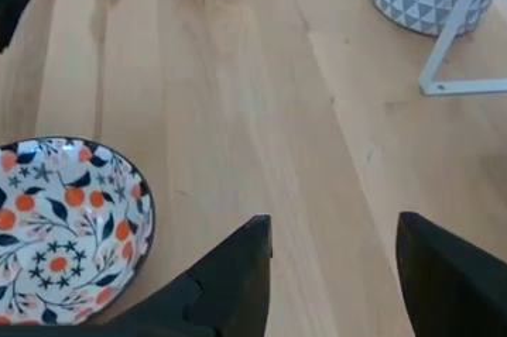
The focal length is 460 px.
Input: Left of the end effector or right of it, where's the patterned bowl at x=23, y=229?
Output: left
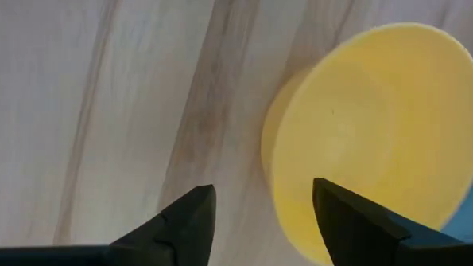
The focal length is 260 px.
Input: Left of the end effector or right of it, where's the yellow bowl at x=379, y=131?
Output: right
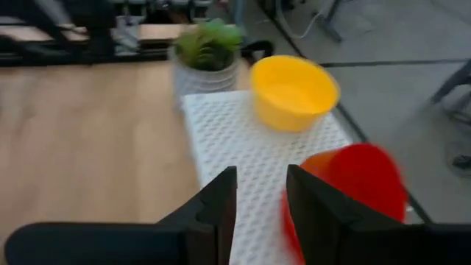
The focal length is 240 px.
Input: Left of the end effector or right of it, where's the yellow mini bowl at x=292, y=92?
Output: right
